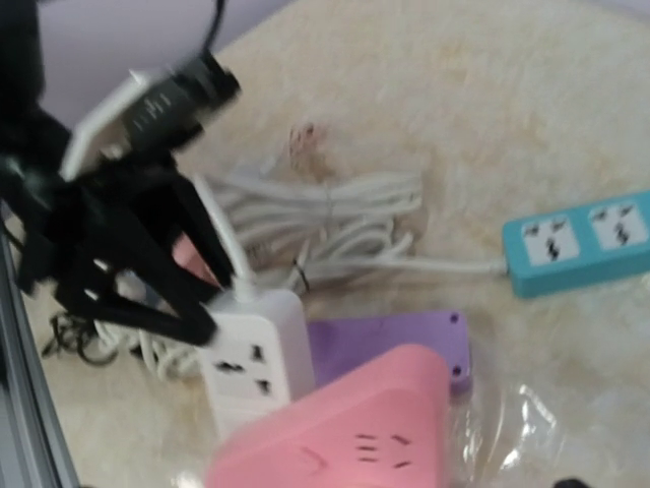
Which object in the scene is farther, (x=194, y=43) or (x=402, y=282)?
(x=194, y=43)

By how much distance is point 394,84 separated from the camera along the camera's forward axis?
0.534 m

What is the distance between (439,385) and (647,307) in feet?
0.709

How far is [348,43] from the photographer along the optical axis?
1.999 ft

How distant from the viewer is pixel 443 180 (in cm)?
43.7

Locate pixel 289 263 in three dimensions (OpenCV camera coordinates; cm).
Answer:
(-2.3, 1.5, 39.5)

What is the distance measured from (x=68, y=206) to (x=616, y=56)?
1.640ft

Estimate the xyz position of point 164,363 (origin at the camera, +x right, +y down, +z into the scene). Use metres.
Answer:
(-0.115, 0.088, 0.369)

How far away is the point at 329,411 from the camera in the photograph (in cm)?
19.9

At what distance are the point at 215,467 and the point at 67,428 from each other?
25.8cm

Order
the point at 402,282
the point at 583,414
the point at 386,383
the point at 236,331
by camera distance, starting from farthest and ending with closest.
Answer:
the point at 402,282 > the point at 583,414 > the point at 236,331 > the point at 386,383

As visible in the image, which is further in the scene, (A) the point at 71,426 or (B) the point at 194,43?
(B) the point at 194,43

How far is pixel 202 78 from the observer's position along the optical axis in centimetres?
21.3

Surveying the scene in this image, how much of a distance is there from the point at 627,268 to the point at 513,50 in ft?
0.949

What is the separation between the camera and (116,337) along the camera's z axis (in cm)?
38.1

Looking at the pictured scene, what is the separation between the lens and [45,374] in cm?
45.8

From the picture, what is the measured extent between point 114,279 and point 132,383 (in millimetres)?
206

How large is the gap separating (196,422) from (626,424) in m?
0.299

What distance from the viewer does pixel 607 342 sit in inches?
12.28

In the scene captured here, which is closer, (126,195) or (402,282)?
(126,195)

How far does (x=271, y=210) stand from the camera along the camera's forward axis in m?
0.370

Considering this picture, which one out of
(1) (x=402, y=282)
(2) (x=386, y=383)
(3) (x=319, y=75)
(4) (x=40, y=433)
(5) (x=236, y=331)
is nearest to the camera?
(2) (x=386, y=383)

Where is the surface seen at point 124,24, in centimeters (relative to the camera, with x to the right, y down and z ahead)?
(-26.5, -29.7, 64.5)
